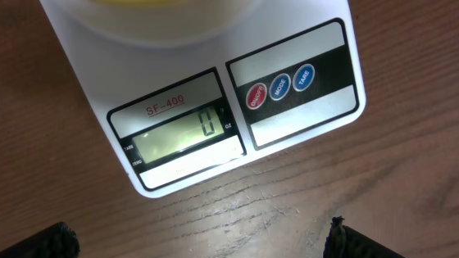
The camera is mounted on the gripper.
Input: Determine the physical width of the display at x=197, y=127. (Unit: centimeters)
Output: 1.8
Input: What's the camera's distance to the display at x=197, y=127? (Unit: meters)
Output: 0.157
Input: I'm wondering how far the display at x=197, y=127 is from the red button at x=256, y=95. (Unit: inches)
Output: 1.5
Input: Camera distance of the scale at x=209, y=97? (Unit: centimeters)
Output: 15.2
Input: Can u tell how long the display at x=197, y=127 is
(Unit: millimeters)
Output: 51
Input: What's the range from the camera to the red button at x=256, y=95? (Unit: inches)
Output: 6.0
